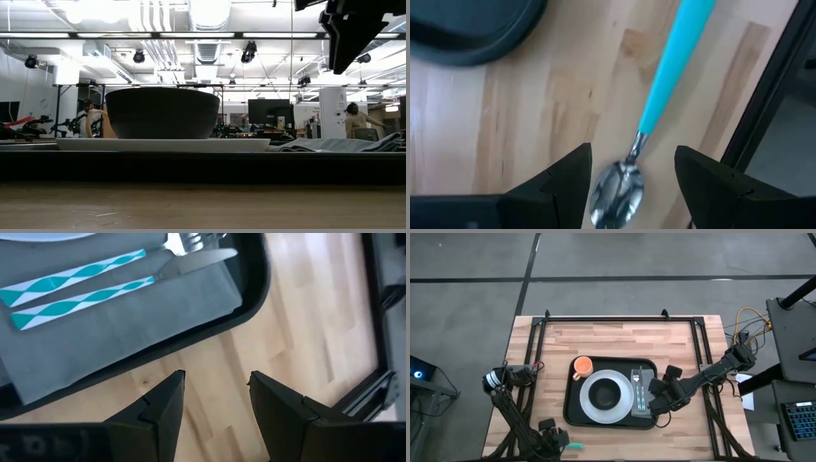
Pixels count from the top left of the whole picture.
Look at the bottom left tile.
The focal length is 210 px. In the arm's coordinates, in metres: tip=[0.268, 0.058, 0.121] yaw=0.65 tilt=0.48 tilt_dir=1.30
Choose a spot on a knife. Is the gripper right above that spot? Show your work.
Knife: pixel (115, 289)
Going straight down, the gripper lands at: (166, 355)
Gap right in the picture ≈ -0.051 m
Gap up in the picture ≈ 0.067 m
Picture right, in the arm's axes = (cos(yaw), sin(yaw)) = (cos(0.65), sin(0.65)) = (0.796, 0.605)
Picture up, in the arm's axes = (-sin(yaw), cos(yaw)) = (-0.605, 0.796)
Move = gap right * picture right + gap up * picture up = -0.051 * (0.796, 0.605) + 0.067 * (-0.605, 0.796) = (-0.081, 0.022) m
Goal = tip + move = (0.268, 0.058) + (-0.081, 0.022) = (0.187, 0.080) m
Distance to move = sqrt((-0.081)^2 + 0.022^2) = 0.084 m
Lined up (within 0.02 m)? 0.084 >= 0.02, so no
